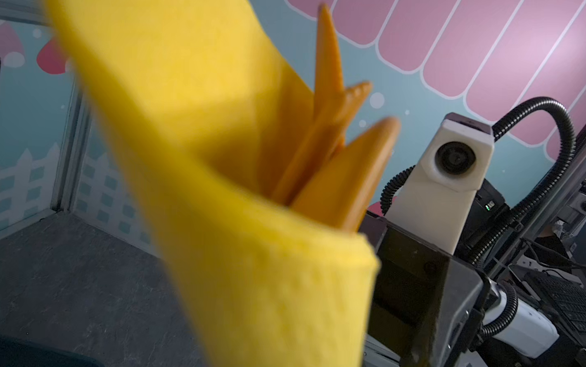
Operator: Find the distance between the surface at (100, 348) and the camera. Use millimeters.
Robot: 523mm
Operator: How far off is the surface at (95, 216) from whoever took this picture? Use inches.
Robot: 30.4in
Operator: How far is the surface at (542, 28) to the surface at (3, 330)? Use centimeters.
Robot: 105.5cm
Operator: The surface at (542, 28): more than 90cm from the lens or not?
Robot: no
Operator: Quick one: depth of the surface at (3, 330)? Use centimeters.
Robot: 49.0cm
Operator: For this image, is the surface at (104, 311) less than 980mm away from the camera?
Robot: yes
